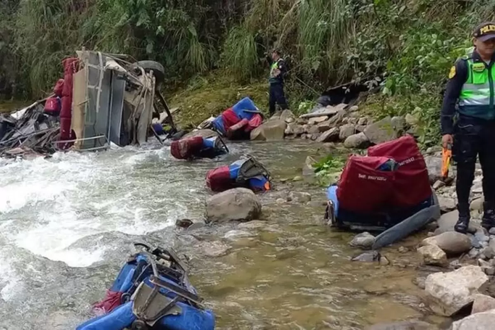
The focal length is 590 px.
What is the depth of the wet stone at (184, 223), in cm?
525.8
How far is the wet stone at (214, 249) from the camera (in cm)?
454.7
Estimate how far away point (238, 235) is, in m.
4.848
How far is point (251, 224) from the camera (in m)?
5.062
